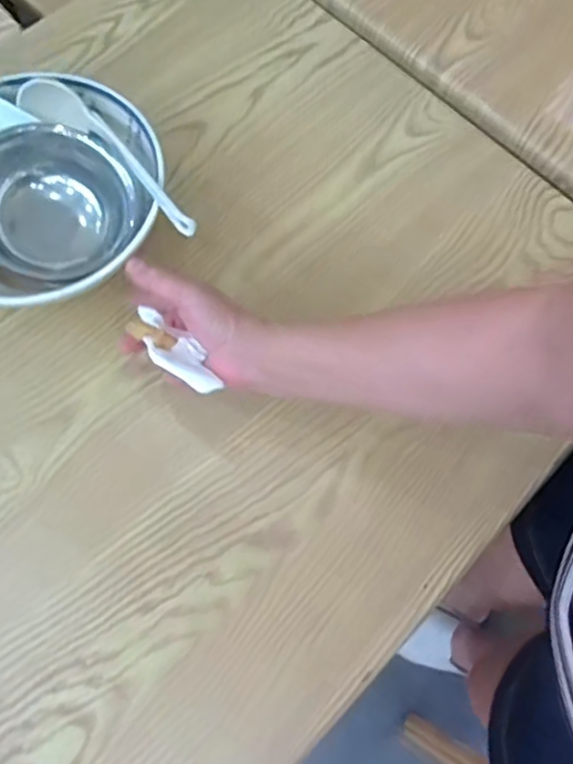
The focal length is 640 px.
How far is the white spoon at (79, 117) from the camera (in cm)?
51.9
